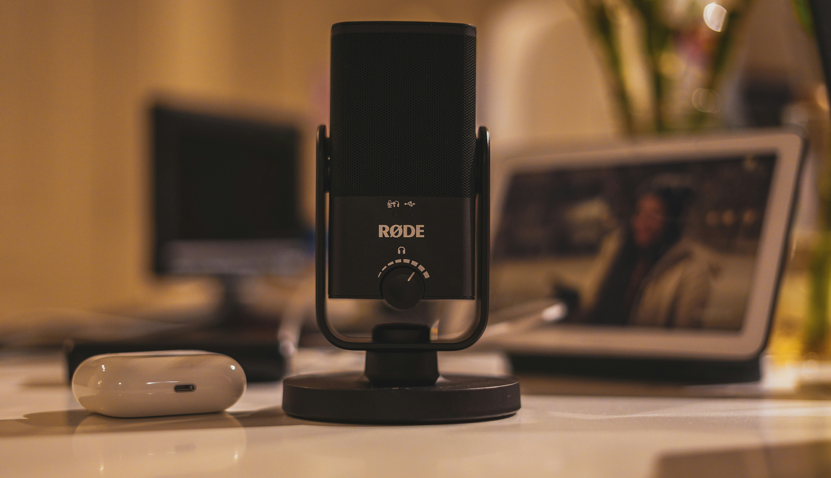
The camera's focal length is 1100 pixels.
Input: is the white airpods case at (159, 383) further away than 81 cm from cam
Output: no
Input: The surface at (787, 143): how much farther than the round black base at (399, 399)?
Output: approx. 11.8 cm
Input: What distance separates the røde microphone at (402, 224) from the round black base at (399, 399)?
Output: approx. 6.2 cm
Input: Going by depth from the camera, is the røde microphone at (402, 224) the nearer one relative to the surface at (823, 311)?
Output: yes
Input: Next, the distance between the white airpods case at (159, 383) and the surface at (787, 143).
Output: approx. 29.8 cm
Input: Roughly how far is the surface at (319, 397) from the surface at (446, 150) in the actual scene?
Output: approx. 10.0 cm
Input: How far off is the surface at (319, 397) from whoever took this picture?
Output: approx. 39.3 cm
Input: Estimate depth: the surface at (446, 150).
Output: approx. 40.1 cm
